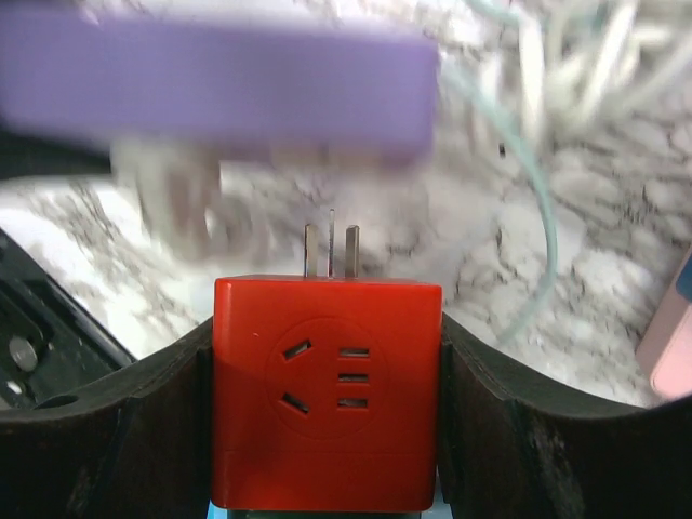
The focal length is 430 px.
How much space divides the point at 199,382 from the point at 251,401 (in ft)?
0.04

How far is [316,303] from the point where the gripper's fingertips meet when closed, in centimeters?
4.3

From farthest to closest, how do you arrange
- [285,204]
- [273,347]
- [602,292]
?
[285,204] > [602,292] > [273,347]

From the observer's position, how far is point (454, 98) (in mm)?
203

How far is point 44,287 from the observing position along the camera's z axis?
334 millimetres

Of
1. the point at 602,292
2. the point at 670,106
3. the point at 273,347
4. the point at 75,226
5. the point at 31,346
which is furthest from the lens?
the point at 31,346

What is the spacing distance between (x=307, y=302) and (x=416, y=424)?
4.1cm

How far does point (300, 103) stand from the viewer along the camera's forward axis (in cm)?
11.0

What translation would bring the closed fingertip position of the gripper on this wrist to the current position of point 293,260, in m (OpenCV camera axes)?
(-0.027, -0.021, 0.105)

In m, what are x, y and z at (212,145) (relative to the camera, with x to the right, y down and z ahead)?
(-0.037, -0.032, 0.115)

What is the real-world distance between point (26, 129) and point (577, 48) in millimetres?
205

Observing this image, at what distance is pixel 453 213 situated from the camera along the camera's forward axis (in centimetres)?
21.8

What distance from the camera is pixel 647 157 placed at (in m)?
0.18

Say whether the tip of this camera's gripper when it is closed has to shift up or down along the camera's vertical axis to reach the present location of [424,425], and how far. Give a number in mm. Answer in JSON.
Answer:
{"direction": "down", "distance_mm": 22}

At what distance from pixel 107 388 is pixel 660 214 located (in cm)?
22.0

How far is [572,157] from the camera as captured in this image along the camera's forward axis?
0.19 metres

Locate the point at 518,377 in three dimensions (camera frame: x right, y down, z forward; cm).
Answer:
(3.3, 2.3, 8.3)

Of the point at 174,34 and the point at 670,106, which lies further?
the point at 670,106

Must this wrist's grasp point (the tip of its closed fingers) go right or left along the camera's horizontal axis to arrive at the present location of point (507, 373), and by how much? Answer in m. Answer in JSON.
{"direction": "right", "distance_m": 0.038}

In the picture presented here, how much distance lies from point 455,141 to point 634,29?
3.27 inches

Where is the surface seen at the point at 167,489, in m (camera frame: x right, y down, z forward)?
(-0.036, 0.045, 0.083)

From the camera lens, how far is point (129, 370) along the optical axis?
9.1 centimetres

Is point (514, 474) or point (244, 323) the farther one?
point (244, 323)

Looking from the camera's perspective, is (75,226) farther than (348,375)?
Yes

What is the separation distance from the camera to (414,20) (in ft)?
0.66

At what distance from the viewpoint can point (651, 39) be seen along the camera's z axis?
174 millimetres

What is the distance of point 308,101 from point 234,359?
2.70 inches
